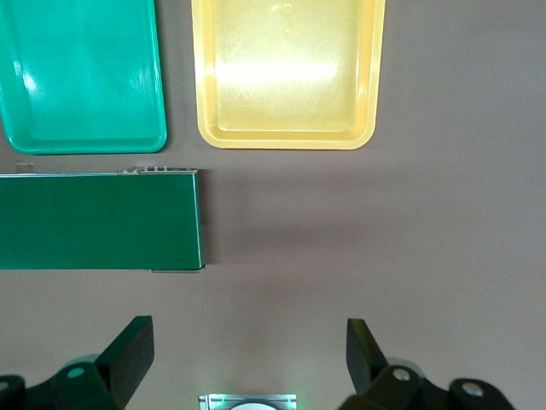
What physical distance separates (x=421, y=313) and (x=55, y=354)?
2.322ft

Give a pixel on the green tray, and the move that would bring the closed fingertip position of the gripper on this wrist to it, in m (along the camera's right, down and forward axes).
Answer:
(86, 142), offset (-0.292, -0.163, 0.363)

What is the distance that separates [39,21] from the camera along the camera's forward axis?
487mm

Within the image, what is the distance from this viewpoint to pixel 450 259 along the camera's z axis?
571 millimetres

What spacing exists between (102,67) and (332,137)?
367 millimetres

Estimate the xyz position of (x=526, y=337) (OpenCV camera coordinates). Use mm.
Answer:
(469, 245, 610)

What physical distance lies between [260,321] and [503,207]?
464 millimetres

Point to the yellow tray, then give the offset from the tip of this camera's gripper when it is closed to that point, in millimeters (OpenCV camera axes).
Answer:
[287,137], offset (29, -167, 349)

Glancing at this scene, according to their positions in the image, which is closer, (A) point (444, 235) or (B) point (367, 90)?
(B) point (367, 90)

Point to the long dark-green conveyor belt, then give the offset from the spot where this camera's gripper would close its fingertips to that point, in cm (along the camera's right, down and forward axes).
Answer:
[95, 222], offset (-26.2, -3.5, 33.3)

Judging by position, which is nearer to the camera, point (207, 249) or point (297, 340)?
point (207, 249)

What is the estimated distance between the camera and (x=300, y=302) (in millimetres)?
601

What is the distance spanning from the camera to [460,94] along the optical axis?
1.638 feet

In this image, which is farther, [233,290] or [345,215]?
[233,290]

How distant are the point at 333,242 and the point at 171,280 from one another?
298 mm

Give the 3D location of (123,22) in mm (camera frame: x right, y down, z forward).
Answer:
(-224, -270, 481)

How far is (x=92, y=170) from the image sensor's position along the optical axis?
544 mm

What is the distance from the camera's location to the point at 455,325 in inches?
23.89

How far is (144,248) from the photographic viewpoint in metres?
0.506

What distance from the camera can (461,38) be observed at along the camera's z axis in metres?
0.478
